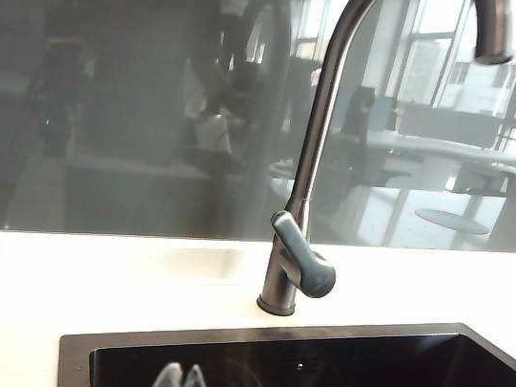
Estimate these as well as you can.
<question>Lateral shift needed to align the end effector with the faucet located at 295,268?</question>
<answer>right 8.0 cm</answer>
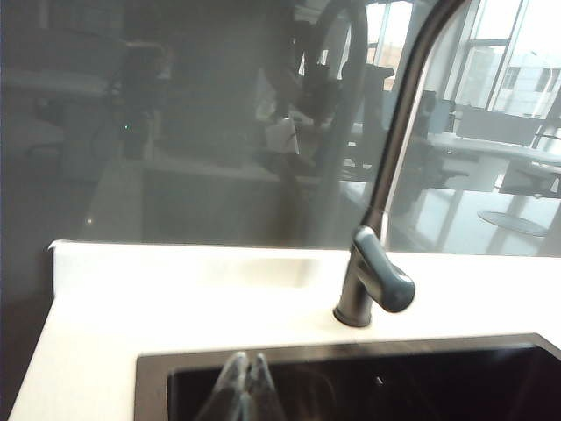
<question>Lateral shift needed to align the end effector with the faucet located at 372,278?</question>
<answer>right 9.6 cm</answer>
